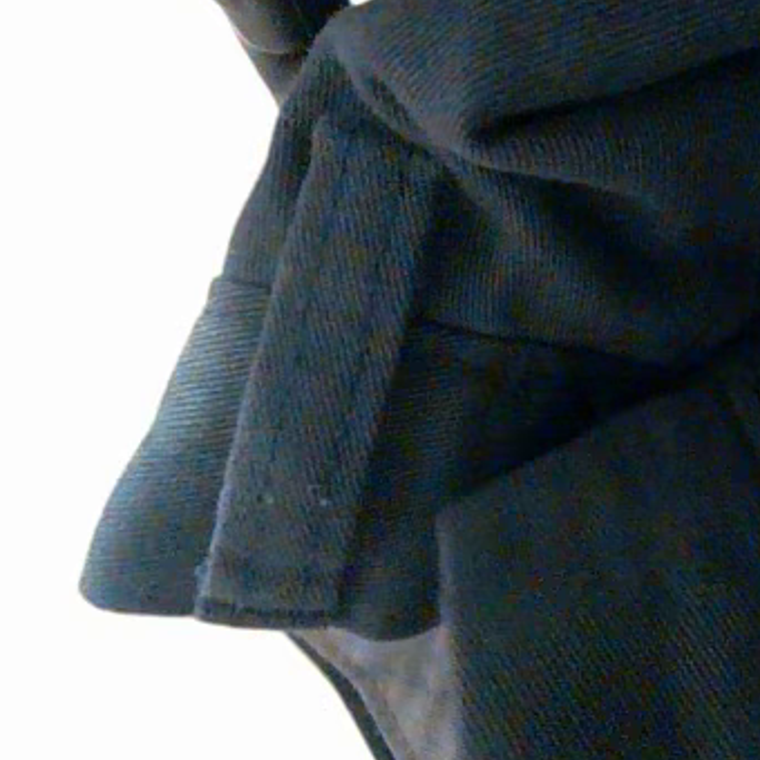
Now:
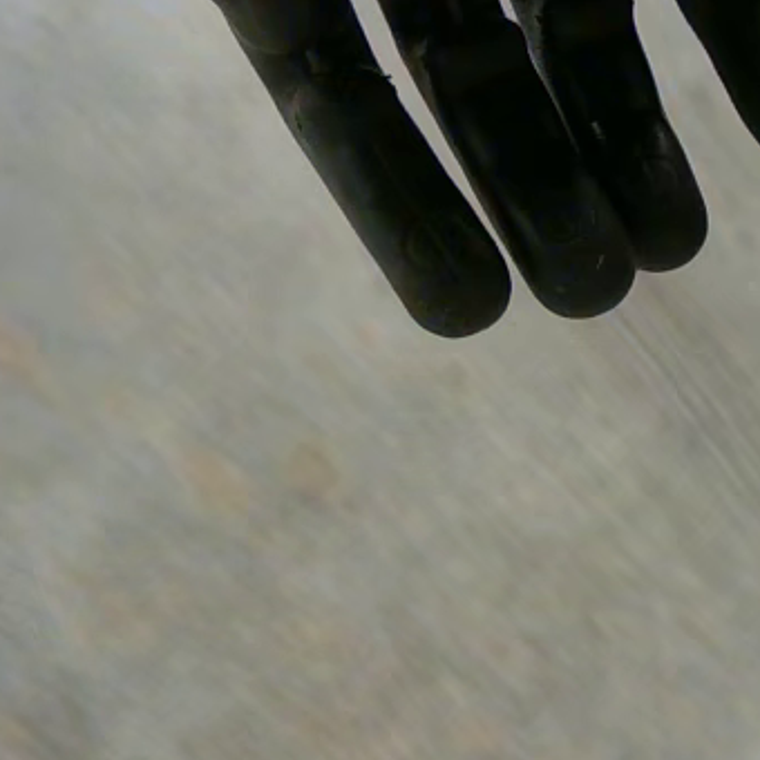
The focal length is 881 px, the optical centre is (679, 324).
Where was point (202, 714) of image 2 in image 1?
out of view
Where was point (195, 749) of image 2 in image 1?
out of view
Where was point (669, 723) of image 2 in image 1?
out of view
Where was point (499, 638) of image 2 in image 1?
out of view
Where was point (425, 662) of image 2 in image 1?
out of view
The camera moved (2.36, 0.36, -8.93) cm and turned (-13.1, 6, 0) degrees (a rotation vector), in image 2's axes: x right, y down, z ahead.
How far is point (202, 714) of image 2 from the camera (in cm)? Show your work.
Match in image 1: out of view, so can't triangulate
Estimated depth: about 56.6 cm
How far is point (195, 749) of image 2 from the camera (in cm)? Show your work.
Match in image 1: out of view, so can't triangulate
Estimated depth: about 56.4 cm
